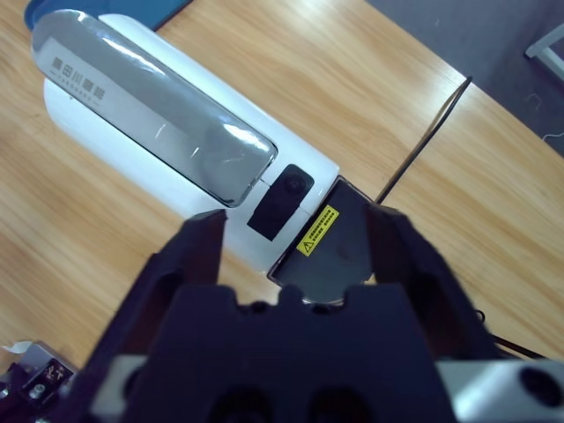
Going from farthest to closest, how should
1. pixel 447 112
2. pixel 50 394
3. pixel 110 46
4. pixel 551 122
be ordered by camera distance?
pixel 551 122 > pixel 447 112 > pixel 50 394 > pixel 110 46

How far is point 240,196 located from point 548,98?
1.774 meters

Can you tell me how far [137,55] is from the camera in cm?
16.2

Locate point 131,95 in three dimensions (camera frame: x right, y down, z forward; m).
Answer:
(-0.096, -0.079, 0.159)

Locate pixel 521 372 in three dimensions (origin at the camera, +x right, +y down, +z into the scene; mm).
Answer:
(42, 27, 46)

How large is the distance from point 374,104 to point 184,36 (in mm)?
303

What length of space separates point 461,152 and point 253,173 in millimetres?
388

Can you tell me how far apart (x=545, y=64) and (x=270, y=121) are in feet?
5.919

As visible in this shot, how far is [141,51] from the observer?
16.4cm

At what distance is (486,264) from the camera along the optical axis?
1.311 ft

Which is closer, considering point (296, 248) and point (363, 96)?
point (296, 248)

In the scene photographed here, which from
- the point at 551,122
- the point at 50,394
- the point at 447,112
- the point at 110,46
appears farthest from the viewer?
the point at 551,122

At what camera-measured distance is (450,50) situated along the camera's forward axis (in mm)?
1203

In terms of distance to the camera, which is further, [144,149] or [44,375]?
[44,375]

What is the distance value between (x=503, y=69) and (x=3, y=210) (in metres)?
1.812

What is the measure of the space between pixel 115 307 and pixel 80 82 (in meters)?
0.303

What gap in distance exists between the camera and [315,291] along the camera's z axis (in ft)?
0.698

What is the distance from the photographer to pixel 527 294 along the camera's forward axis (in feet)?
1.318

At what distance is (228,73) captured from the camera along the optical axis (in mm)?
389

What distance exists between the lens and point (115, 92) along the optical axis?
6.28 inches

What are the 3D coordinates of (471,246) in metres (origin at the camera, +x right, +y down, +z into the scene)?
(0.280, 0.033, 0.399)

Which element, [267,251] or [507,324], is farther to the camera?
[507,324]

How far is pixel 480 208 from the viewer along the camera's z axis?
1.323ft
